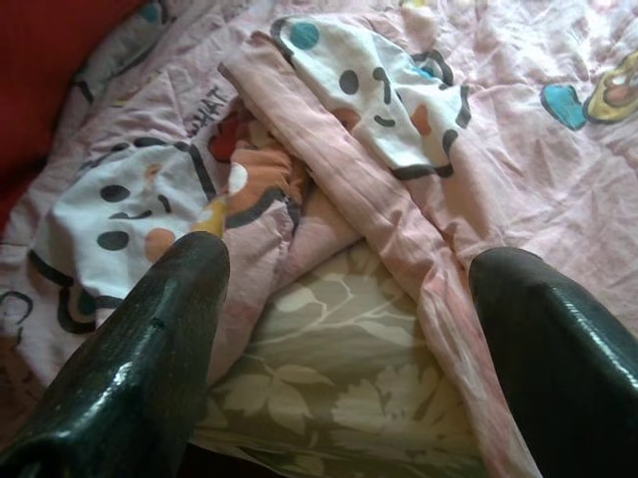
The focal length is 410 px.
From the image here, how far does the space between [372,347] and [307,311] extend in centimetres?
5.3

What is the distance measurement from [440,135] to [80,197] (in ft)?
1.016

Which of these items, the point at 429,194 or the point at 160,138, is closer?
the point at 429,194

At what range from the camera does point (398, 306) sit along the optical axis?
280 millimetres

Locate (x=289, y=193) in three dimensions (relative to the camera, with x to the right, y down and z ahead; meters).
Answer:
(-0.021, -0.034, 0.305)

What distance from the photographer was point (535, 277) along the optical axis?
0.250 feet

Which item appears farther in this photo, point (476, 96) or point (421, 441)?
point (476, 96)

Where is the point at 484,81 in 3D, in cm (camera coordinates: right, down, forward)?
(14.7, -13.8, 34.8)

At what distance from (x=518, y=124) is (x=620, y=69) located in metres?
0.093

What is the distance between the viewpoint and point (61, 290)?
0.325 m

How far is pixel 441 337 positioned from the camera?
243 millimetres

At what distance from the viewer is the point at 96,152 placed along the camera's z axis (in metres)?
0.409

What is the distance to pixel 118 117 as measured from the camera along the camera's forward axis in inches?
17.17

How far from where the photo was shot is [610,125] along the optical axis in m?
0.284

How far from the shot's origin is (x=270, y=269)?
0.930ft

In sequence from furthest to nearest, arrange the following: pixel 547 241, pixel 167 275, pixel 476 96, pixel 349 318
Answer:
pixel 476 96 > pixel 349 318 > pixel 547 241 > pixel 167 275

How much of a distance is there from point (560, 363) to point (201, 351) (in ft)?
0.215
